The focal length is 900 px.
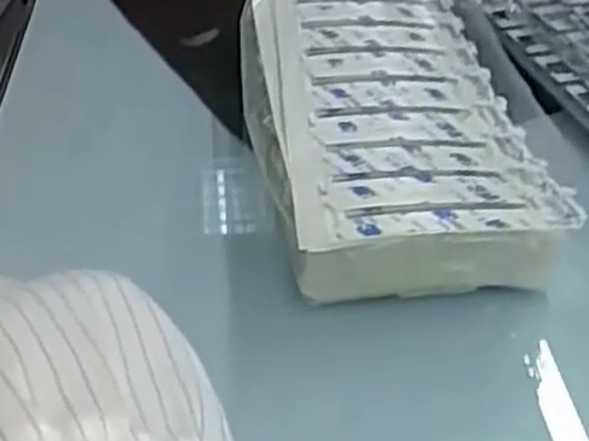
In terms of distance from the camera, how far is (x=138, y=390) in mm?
172

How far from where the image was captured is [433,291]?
1.118 ft

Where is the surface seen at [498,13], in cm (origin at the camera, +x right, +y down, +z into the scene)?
(11.5, -11.7, 50.5)

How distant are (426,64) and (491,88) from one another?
33 mm

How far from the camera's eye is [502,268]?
1.105 feet

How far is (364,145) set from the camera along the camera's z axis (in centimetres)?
36.7

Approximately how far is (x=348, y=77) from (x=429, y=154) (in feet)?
0.24

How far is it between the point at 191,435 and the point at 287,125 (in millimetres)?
228

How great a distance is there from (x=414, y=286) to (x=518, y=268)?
0.129 feet

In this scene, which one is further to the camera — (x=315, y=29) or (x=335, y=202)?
(x=315, y=29)

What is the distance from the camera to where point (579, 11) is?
49.2 cm

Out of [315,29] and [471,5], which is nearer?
[315,29]

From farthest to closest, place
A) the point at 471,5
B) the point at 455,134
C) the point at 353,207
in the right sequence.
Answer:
the point at 471,5, the point at 455,134, the point at 353,207

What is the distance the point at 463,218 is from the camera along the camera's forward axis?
310 mm

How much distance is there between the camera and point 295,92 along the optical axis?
1.319 ft

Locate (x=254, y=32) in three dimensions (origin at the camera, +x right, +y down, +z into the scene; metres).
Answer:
(-0.021, -0.097, 0.461)

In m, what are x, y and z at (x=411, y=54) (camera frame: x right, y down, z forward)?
(0.057, -0.080, 0.435)

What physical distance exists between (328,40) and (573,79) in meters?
0.12

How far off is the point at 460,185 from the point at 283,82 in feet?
0.38

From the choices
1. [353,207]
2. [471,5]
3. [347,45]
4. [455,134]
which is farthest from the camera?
[471,5]

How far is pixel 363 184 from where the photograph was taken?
337mm

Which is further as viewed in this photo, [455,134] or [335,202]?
[455,134]

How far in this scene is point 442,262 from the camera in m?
0.33
